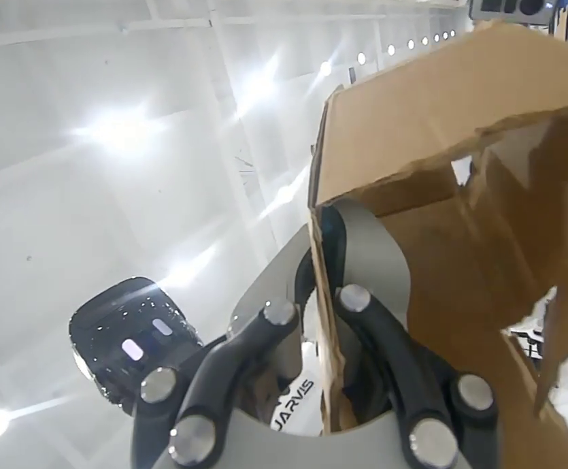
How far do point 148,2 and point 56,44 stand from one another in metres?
1.24

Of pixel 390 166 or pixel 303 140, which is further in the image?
pixel 303 140

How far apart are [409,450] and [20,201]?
13.210 ft

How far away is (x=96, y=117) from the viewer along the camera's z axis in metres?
3.54

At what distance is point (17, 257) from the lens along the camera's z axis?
3.15 metres

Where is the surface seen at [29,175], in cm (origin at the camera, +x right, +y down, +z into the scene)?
(-246.3, -57.0, 319.5)

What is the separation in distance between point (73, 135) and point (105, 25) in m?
1.32

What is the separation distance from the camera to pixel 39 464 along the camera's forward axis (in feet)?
10.43

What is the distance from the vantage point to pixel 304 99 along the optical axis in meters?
5.45

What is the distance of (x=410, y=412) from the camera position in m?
0.06

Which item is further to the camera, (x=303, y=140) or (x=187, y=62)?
(x=303, y=140)

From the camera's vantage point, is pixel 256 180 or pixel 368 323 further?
pixel 256 180

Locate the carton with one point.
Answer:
(509, 148)

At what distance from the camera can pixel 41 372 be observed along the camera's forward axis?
10.695 ft

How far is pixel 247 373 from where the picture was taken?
0.08 metres

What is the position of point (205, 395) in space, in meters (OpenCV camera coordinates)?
(-0.016, 0.034, 0.070)

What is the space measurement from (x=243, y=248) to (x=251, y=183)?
95.1cm

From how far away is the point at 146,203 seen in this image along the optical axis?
153.11 inches
